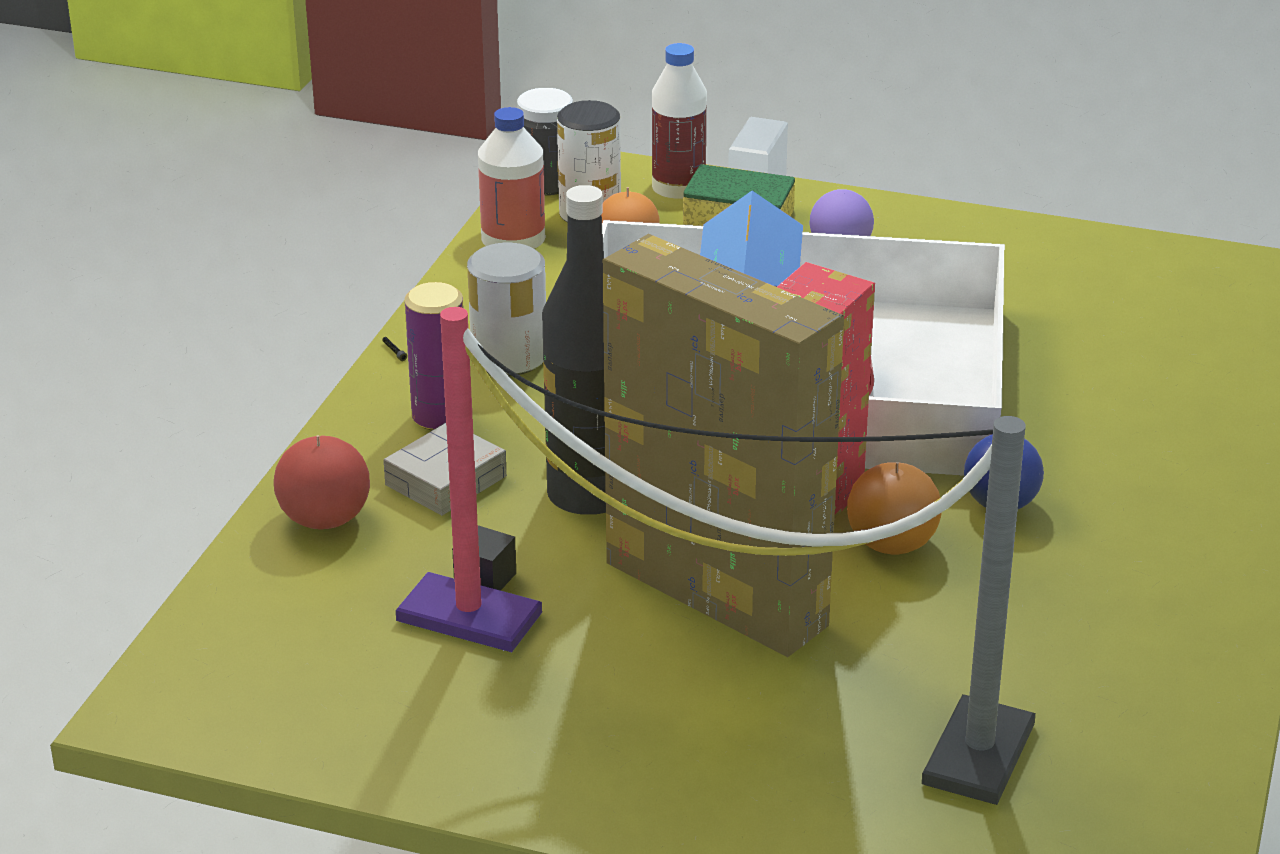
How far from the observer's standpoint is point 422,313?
2262mm

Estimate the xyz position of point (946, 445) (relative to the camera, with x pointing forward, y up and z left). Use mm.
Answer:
(2257, -17, -276)

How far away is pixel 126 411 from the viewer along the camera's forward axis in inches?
150.80

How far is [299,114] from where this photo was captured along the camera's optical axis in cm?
468.1

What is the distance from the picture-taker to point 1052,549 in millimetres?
2177

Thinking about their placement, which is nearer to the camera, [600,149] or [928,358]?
[928,358]

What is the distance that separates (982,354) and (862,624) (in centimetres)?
44.8

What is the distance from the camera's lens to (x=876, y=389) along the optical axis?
2388 mm

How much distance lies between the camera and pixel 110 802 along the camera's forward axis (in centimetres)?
309.0

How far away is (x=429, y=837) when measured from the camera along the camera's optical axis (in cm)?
188.7

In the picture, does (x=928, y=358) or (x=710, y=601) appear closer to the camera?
(x=710, y=601)

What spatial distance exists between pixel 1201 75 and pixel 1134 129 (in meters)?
0.28

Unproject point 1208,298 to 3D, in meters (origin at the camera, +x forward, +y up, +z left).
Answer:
(2.535, 0.130, -0.575)

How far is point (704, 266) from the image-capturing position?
1984 mm

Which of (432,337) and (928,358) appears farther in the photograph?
(928,358)

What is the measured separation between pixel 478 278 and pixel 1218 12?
10.099ft

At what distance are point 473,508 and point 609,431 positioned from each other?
0.449 feet

